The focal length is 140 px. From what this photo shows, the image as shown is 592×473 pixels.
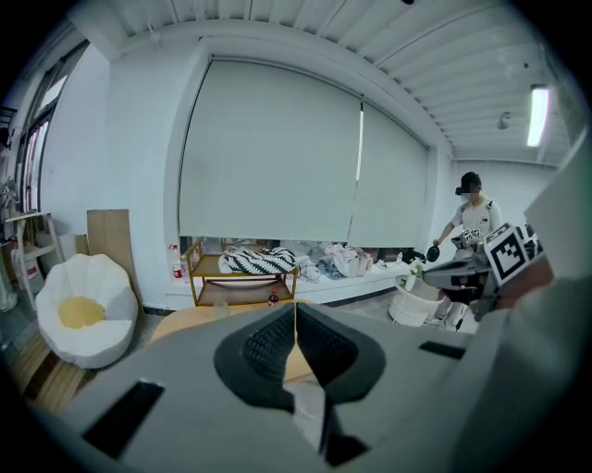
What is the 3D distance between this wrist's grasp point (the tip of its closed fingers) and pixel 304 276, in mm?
1279

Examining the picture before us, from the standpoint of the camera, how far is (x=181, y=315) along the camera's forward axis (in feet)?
1.96

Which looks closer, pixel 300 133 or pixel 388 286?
pixel 300 133

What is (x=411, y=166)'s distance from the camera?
1671mm

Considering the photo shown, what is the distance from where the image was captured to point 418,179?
1787 mm

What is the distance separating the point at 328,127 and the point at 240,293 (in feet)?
5.63

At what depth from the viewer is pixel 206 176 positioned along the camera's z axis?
1.00 metres

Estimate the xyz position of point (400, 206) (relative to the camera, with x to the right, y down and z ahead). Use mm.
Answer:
(1548, -440, 1753)

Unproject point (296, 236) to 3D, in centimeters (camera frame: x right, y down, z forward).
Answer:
(0.7, 0.7, 136.9)

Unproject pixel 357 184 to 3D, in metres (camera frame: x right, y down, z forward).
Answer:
(0.693, -0.585, 1.442)

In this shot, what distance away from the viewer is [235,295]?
907mm

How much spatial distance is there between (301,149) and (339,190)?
575mm

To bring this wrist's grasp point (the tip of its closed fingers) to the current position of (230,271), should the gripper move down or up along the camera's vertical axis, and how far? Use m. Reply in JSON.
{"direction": "down", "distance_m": 0.156}

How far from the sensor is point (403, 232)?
75.11 inches

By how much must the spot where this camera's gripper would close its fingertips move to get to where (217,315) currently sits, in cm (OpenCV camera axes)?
(-41.6, 36.3, 51.1)

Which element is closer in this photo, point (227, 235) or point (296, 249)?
point (227, 235)

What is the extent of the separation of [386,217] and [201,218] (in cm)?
213.4

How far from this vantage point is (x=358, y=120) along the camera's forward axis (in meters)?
1.26

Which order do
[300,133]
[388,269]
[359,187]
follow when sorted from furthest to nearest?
1. [388,269]
2. [359,187]
3. [300,133]

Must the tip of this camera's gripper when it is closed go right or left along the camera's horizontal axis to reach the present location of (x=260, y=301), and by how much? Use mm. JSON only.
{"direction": "left", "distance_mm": 241}

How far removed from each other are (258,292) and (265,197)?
791mm

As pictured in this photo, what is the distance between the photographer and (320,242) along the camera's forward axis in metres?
1.79

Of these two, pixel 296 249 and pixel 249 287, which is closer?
pixel 249 287

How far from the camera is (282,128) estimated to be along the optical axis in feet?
3.54

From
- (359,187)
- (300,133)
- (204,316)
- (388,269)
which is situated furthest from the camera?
(388,269)

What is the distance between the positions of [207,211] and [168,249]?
454 millimetres

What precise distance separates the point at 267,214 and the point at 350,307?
1434 millimetres
